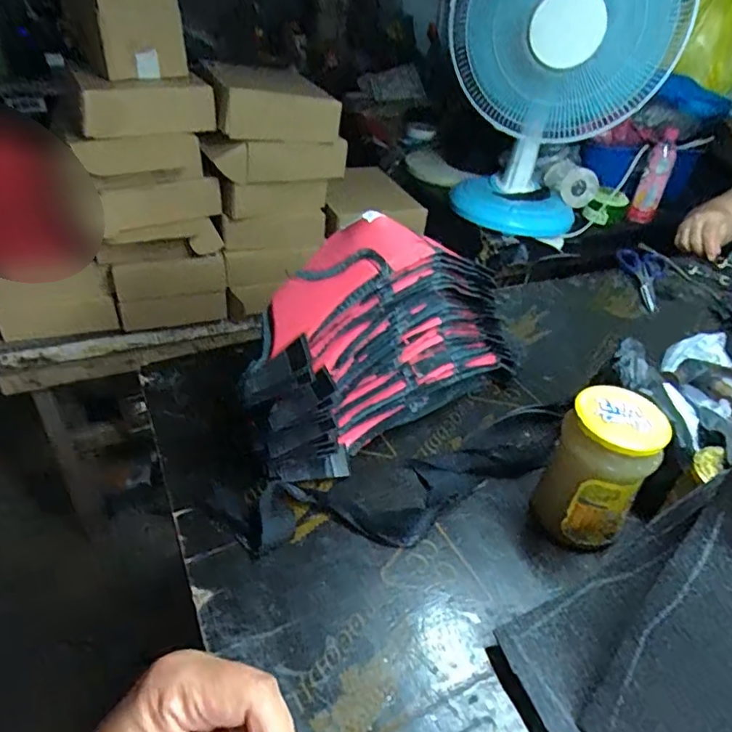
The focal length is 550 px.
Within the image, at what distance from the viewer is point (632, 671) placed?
34.9 cm

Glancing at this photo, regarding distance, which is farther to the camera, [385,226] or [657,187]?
[657,187]

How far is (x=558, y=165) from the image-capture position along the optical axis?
130.8 centimetres

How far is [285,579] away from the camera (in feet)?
1.454

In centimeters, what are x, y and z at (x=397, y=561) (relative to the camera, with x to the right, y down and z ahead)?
(2.7, 16.6, 46.6)

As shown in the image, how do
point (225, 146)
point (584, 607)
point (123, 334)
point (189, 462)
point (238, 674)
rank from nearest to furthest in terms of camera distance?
point (238, 674)
point (584, 607)
point (189, 462)
point (225, 146)
point (123, 334)

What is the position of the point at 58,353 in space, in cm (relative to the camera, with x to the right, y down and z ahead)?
(-59.5, -2.5, 106.2)

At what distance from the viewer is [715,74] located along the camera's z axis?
133.3 centimetres

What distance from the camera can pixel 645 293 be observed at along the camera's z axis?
2.805 ft

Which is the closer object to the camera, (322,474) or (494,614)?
(494,614)

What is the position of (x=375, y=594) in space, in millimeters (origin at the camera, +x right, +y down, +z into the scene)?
(8, 184, 442)

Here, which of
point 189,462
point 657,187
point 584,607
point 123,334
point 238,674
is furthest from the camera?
point 657,187

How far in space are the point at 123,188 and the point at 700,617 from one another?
37.29 inches

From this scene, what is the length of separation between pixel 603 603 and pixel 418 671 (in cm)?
14.3

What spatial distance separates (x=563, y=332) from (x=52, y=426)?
1.075 meters

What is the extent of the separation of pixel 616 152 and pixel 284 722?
1420 millimetres

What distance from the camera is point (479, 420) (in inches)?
24.03

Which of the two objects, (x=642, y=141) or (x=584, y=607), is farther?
(x=642, y=141)

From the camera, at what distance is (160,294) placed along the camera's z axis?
41.22 inches

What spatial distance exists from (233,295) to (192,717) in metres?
0.961

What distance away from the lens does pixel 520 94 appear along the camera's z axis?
111.1cm

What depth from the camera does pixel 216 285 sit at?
3.576ft

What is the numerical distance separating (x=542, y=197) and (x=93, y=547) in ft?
4.350
